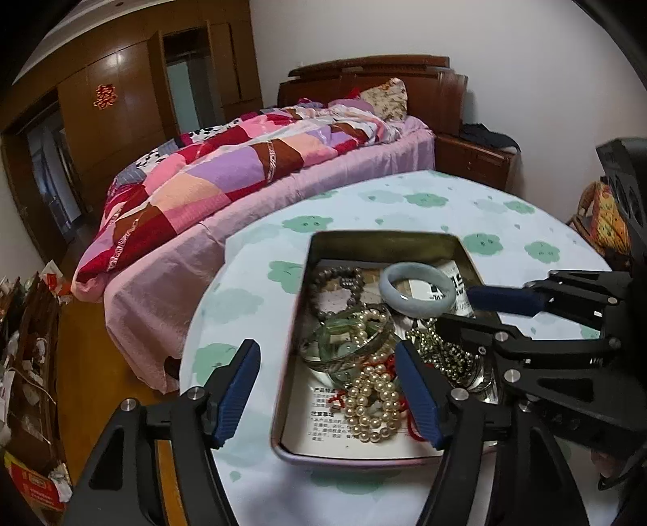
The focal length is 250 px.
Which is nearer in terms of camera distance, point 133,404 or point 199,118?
point 133,404

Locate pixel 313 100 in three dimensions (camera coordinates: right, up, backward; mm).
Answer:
(-120, 1688, -1924)

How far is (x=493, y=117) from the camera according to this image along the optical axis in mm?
1181

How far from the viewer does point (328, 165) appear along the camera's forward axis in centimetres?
94.8

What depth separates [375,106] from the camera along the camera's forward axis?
1.386 metres

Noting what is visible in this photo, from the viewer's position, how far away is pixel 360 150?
107.3 cm

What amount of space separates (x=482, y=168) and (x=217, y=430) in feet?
5.486

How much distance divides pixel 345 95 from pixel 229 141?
1332mm

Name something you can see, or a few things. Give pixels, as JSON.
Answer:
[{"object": "silver bangle", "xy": [348, 344]}, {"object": "pale jade bangle", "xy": [418, 289]}, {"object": "brown bead bracelet", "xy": [335, 289]}]

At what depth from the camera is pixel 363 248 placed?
9.77 inches

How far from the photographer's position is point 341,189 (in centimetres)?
39.3

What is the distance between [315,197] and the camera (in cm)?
38.0

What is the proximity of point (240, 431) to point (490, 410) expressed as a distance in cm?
14.9

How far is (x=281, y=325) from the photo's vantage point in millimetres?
208

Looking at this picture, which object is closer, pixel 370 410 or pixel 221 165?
pixel 370 410

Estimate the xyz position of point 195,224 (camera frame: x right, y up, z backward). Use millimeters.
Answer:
(-397, 166, -673)

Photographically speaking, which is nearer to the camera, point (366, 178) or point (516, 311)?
point (516, 311)

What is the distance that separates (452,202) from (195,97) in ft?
13.041
